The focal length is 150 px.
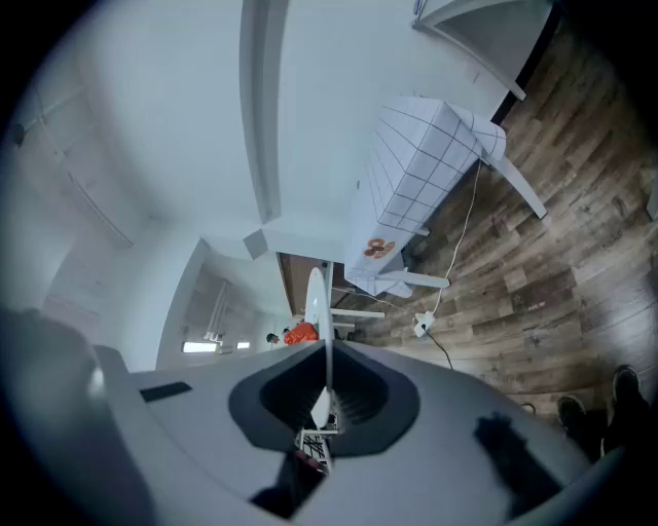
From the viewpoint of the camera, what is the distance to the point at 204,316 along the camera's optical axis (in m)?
2.784

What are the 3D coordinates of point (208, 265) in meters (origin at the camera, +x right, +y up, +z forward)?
(-2.328, -0.075, 2.493)

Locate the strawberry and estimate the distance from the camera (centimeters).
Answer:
(300,332), 14.2 centimeters

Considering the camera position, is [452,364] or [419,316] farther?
[419,316]

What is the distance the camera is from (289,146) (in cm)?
85.8

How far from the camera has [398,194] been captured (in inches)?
15.51

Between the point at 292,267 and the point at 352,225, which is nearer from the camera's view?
the point at 352,225

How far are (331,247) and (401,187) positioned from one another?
3.849 ft

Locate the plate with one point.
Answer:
(316, 293)

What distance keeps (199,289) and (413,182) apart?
3.774m

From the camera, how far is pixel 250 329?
5116 mm

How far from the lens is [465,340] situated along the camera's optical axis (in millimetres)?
681

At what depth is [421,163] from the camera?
1.026 feet

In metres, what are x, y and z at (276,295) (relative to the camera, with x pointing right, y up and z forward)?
(-1.307, -0.804, 3.525)

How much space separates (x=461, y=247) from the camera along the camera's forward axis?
2.760 feet

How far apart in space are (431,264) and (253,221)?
1577mm

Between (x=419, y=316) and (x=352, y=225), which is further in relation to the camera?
(x=419, y=316)

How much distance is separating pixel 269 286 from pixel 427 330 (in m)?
2.790

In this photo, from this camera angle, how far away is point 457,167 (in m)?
0.295
